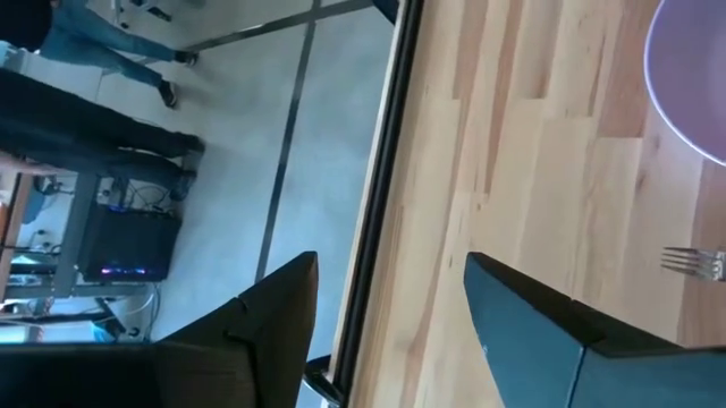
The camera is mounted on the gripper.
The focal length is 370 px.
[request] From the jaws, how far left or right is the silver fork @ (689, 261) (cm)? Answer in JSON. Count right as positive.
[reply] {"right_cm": 26.3}
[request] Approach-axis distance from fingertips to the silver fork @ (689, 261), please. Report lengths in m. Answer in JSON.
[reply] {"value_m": 0.178}
